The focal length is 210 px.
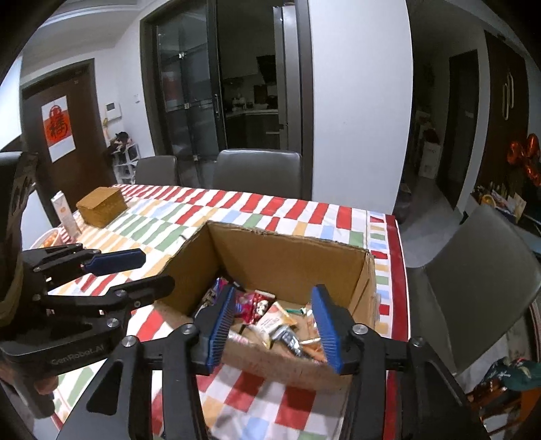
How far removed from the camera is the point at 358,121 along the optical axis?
1.03m

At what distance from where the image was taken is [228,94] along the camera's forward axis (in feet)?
10.78

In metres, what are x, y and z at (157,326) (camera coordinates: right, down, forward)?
(-0.212, 0.169, 0.311)

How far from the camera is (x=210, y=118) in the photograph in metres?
1.49

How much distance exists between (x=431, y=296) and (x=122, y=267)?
846 mm

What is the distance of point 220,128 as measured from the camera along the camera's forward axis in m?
1.48

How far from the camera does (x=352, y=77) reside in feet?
2.87

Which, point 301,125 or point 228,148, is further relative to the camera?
point 228,148

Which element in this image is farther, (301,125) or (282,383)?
(301,125)

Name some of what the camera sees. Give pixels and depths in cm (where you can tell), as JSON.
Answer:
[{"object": "thin green stick", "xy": [294, 310], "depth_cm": 32.1}, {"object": "woven brown box", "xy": [101, 206], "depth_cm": 56.9}, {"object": "open cardboard box", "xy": [287, 261], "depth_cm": 28.4}, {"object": "small carton", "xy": [64, 217]}]

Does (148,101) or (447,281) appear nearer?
(447,281)

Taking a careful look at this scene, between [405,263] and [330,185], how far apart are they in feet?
2.69

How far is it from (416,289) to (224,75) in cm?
414.2

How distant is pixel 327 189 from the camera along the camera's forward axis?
138.7 cm

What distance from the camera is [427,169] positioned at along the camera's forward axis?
2524 millimetres

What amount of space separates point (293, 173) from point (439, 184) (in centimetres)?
303.3

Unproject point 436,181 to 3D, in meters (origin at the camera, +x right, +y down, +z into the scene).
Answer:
(2.583, -0.822, 2.484)

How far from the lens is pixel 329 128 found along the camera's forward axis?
3.707 ft
